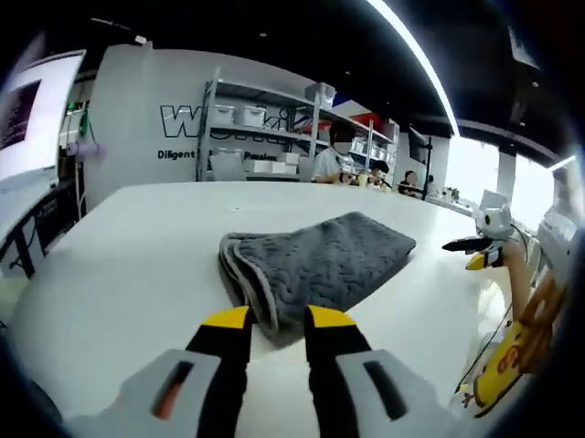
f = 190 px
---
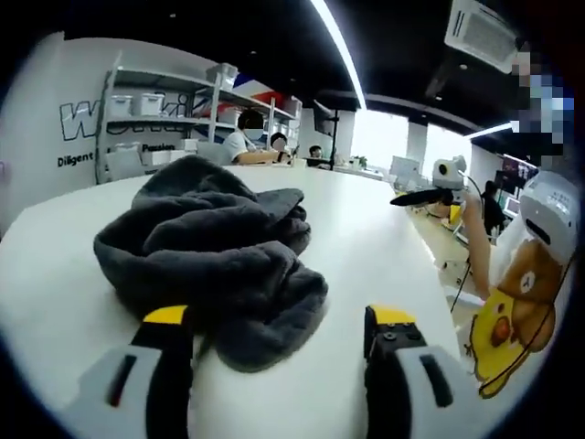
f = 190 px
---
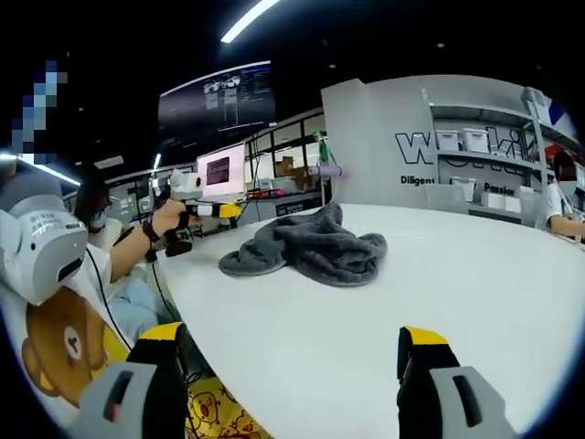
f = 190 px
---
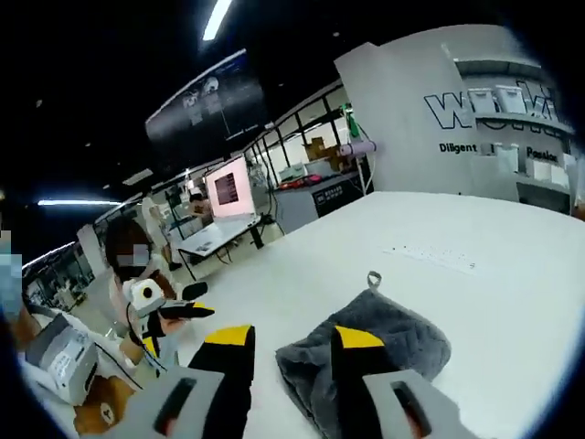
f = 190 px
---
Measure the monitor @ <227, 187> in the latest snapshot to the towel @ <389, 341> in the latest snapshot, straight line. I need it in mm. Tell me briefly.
Somewhere around 747 millimeters.
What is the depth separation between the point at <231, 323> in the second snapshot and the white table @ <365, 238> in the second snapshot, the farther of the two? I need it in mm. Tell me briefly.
By about 229 millimeters.
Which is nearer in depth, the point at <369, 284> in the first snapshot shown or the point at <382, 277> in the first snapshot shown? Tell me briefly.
Should be the point at <369, 284> in the first snapshot shown.
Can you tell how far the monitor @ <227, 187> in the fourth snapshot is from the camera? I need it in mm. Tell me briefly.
Approximately 737 millimeters.
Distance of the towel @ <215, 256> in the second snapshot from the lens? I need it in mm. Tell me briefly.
It's 133 millimeters away.
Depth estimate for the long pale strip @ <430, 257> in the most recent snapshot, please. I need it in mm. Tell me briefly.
Depth: 388 millimeters.
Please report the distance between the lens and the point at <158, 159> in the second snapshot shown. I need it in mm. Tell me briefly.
That's 1815 millimeters.
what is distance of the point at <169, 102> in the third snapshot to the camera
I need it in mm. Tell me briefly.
Close to 648 millimeters.
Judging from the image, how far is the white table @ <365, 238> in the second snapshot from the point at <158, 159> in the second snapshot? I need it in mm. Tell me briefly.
Around 2338 millimeters, point to point.
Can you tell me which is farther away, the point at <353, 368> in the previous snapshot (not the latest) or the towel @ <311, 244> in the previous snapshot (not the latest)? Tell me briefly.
The towel @ <311, 244> in the previous snapshot (not the latest) is the farther one.
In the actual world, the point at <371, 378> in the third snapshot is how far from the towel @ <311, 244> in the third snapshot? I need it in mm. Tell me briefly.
It comes to 265 millimeters.
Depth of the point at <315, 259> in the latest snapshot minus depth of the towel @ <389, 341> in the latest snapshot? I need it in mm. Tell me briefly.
Approximately 391 millimeters.
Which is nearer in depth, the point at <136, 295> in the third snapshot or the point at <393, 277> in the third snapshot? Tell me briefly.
The point at <393, 277> in the third snapshot is the nearer one.
